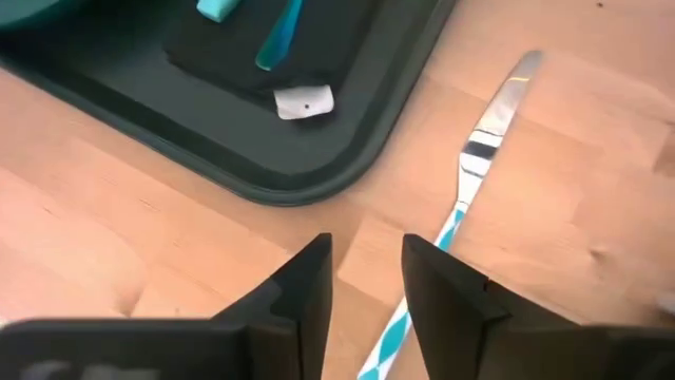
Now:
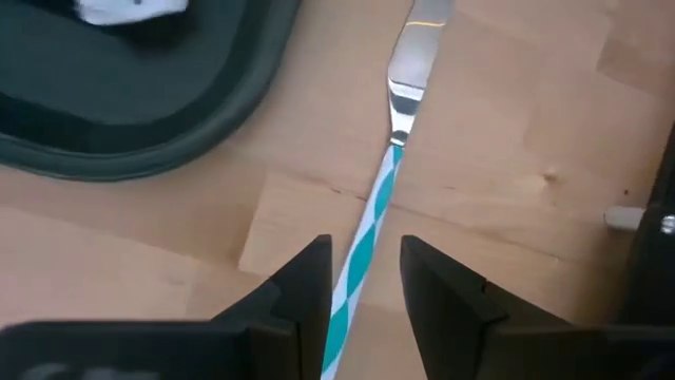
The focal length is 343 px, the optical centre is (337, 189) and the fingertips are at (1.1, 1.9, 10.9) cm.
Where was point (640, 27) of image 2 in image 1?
out of view
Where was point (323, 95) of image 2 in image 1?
[411, 170]
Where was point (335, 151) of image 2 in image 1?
[414, 207]
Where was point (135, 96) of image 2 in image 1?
[294, 157]
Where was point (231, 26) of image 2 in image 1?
[357, 120]
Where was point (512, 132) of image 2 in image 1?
[563, 211]
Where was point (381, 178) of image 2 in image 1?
[444, 231]
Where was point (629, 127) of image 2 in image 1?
out of view
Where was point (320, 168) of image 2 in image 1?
[402, 217]
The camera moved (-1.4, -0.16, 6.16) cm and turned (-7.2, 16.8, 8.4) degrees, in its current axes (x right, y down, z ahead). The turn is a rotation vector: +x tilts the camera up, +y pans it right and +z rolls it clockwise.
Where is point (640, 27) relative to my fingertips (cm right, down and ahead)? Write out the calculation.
In image 1: out of view, so can't triangulate
Depth by eye: about 15.4 cm
Right of the camera: about 13.8 cm
Down from the camera: about -7.3 cm
From the fingertips = (right, down, depth) - fingertips = (13.8, -7.3, 15.4) - (1.1, 1.9, 10.9) = (12.7, -9.2, 4.5) cm
Would the fingertips close on that exact spot? no
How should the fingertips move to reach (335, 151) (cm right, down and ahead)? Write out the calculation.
In image 1: (414, 207)
Lens distortion: small
Corrected for the turn = (414, 207) rotated by (7.2, -16.8, -8.4) degrees = (311, 160)
Parallax in x = 311 - 335 = -24 px
Pixels from centre = 311 - 337 = -26 px
Depth = (focal length * move right - pixels from centre * move ahead) / parallax = (343 * (-1.4) - (-26) * 6.16) / (-24) = (-480.2 - (-160.16)) / (-24) = -320.04 / (-24) = 13.3 cm
Right of the camera = (x - centre x) * depth / focal length = (335 - 337) * 13.3 / 343 = -0.1 cm
Down from the camera = (y - centre y) * depth / focal length = (151 - 189) * 13.3 / 343 = -1.5 cm
From the fingertips = (right, down, depth) - fingertips = (-0.1, -1.5, 13.3) - (1.1, 1.9, 10.9) = (-1.2, -3.4, 2.4) cm
Would the fingertips close on that exact spot? no
